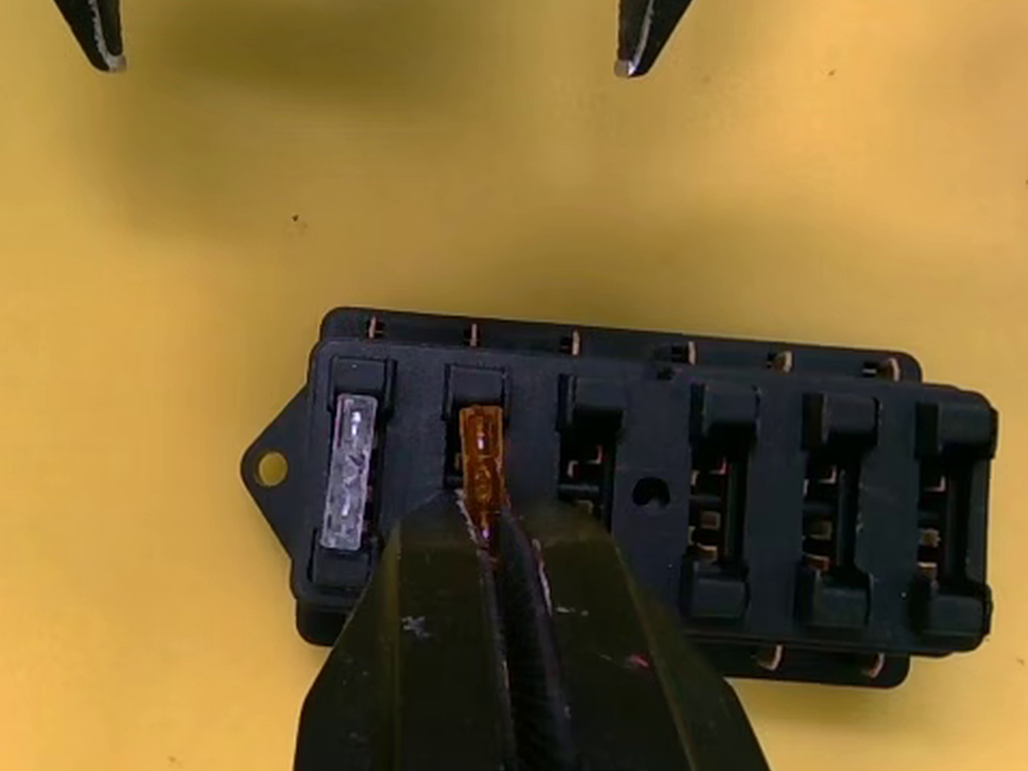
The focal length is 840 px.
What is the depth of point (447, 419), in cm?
10.6
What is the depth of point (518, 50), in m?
0.143
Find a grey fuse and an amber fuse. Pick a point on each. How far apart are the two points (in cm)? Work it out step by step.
Grey fuse: at (350, 471), depth ≈ 10.2 cm
Amber fuse: at (479, 454), depth ≈ 10.1 cm
Offset in the image plane ≈ 1.6 cm
Depth offset = 10.2 − 10.1 = 0.1 cm
Straight-line distance = √(offset in the image plane² + depth offset²) = √(1.6² + 0.1²) = 1.6 cm
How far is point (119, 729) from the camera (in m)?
0.132
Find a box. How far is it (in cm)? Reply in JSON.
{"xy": [644, 492], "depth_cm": 10.7}
